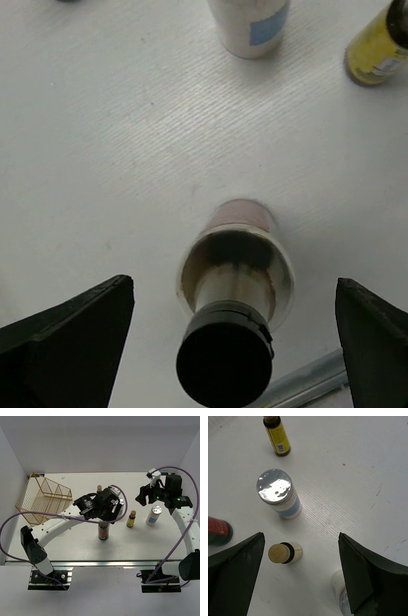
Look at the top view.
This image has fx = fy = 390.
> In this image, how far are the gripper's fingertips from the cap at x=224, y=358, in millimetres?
The Euclidean distance from the gripper fingertips to the cap at x=224, y=358 is 31 millimetres.
